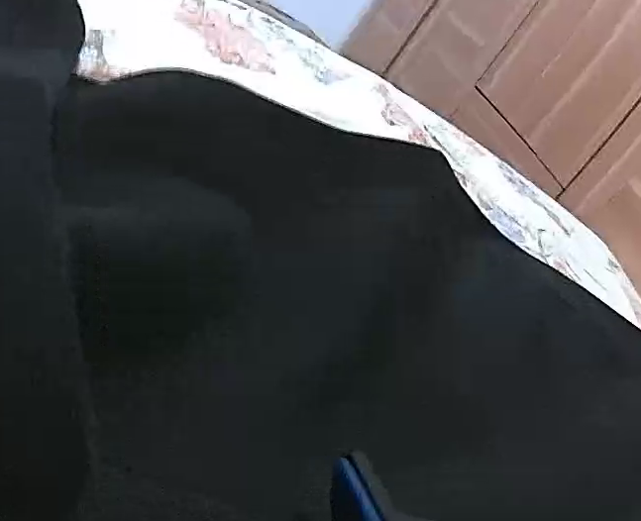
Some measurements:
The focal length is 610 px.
**I need to know which of the surface at [215, 503] and the surface at [197, 45] is farther from the camera.
Options: the surface at [215, 503] | the surface at [197, 45]**
the surface at [197, 45]

**Distance from camera: which is greater, the surface at [618, 237] or the surface at [150, 320]?
Options: the surface at [150, 320] | the surface at [618, 237]**
the surface at [618, 237]

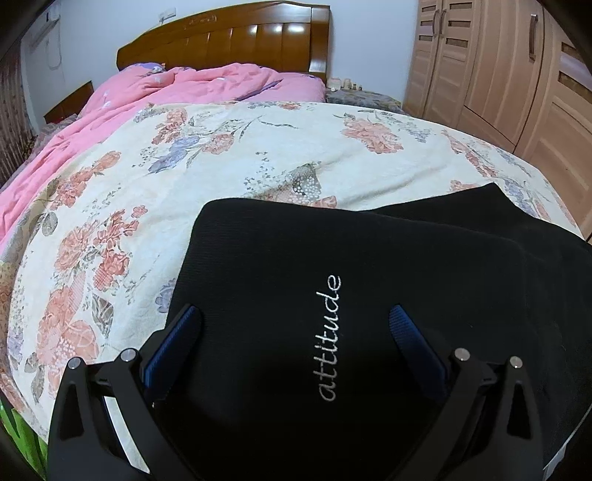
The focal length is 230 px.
**I need to know which of the surface at [462, 116] and the surface at [221, 74] is farther from the camera.
Options: the surface at [462, 116] | the surface at [221, 74]**
the surface at [221, 74]

**Distance from camera: which is greater, the surface at [225, 318] or the surface at [100, 215]?
Options: the surface at [225, 318] | the surface at [100, 215]**
the surface at [100, 215]

